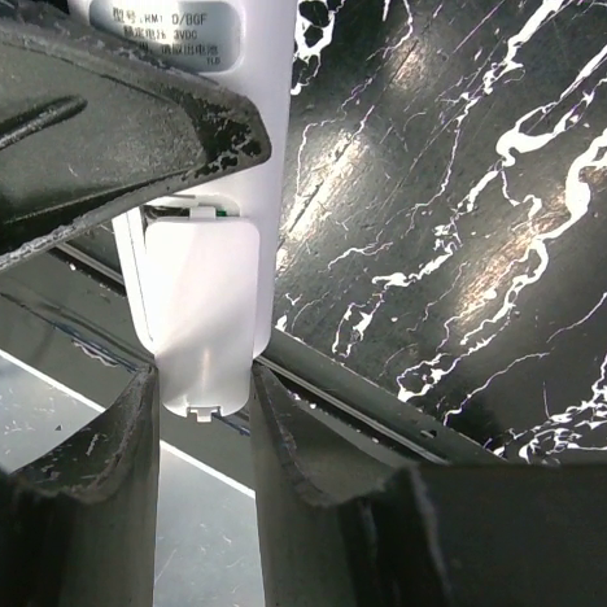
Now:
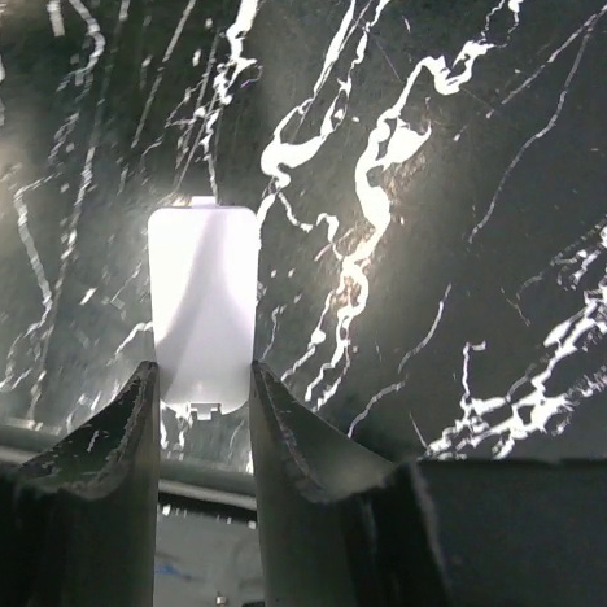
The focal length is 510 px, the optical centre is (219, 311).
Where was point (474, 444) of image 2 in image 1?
[592, 426]
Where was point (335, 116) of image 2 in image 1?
[570, 119]
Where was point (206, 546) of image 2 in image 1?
hidden
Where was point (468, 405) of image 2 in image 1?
[599, 390]
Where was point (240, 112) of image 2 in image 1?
[495, 102]
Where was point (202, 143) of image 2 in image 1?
[457, 119]
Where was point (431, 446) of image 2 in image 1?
[552, 417]
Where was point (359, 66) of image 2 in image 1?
[605, 84]
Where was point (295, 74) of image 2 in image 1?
[550, 81]
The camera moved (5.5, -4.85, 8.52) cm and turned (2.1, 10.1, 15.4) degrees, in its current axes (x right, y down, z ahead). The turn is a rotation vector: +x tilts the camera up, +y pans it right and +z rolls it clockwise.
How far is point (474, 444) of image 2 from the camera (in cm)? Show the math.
Same point in image 1: (592, 426)
Lens distortion: small
Corrected for the turn = (592, 426) rotated by (-2.1, -10.1, -15.4) degrees = (488, 350)
Shift in y = 350 - 444 = -94 px
Pixels from centre = 350 - 311 = 39 px
Depth = (focal length * move down - pixels from centre * move ahead) / shift = (510 * (-4.85) - 39 * 8.52) / (-94) = (-2473.5 - 332.28) / (-94) = -2805.78 / (-94) = 29.8 cm
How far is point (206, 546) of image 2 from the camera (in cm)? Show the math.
Same point in image 1: hidden, so can't triangulate
Estimated depth ~ 33.4 cm
